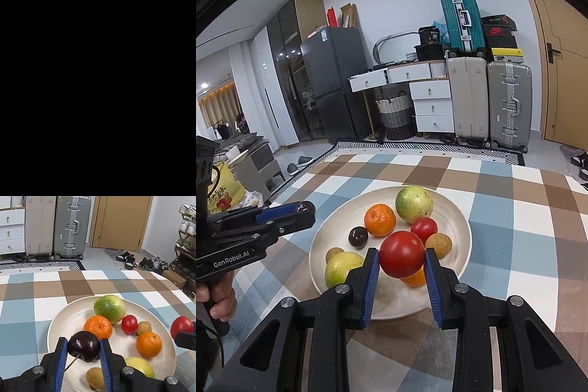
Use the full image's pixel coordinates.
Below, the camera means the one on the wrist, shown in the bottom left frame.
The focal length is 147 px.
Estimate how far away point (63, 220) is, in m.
1.70
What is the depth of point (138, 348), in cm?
21.1
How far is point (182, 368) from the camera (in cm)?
20.7
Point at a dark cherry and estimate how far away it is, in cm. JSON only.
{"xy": [84, 346], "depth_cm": 10.1}
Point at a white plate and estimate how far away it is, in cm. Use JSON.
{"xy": [63, 318], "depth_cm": 24.5}
